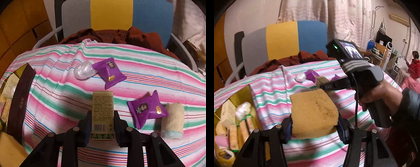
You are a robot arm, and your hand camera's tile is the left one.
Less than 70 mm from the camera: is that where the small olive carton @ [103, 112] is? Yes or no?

no

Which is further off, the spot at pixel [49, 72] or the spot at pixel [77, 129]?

spot at pixel [49, 72]

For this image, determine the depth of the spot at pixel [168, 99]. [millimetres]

153

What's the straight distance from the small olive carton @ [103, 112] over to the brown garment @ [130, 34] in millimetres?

494

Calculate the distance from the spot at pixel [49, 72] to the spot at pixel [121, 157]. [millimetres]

285

